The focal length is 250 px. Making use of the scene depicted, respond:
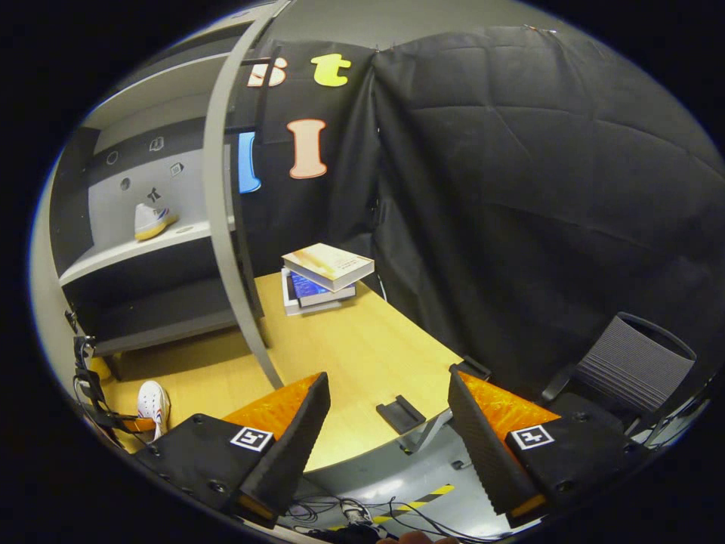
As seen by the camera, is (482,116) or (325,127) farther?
(325,127)

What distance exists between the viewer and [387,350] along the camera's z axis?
551 millimetres

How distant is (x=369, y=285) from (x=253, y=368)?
0.715 m

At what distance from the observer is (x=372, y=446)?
326 mm

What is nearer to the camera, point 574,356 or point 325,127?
point 574,356

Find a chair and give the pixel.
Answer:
[629, 370]

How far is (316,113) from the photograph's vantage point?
2.574 feet

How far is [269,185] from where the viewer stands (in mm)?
802

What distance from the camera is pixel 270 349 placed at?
0.544 metres

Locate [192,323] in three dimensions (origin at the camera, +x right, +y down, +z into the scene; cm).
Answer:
(-34.3, 11.2, 38.0)

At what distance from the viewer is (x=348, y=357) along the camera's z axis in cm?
53.3

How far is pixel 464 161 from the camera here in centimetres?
62.9

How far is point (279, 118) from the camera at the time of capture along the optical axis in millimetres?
708

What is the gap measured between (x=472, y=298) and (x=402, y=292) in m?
0.339

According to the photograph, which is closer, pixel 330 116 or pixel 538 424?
pixel 538 424

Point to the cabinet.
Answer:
[153, 302]

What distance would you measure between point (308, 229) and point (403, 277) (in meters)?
0.470

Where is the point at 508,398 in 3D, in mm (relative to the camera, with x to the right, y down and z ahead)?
(72, 73, 88)

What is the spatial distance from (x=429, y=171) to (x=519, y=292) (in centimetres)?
56.1
